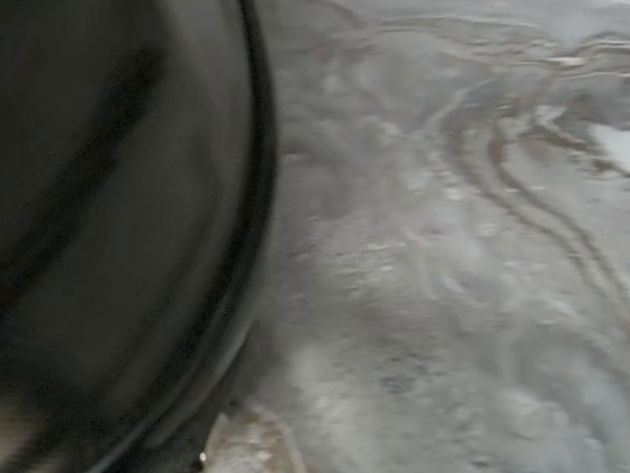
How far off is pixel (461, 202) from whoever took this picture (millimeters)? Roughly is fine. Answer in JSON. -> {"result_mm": 200}
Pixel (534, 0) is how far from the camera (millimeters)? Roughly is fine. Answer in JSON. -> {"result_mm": 232}
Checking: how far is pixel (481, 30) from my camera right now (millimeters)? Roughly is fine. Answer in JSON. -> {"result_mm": 228}
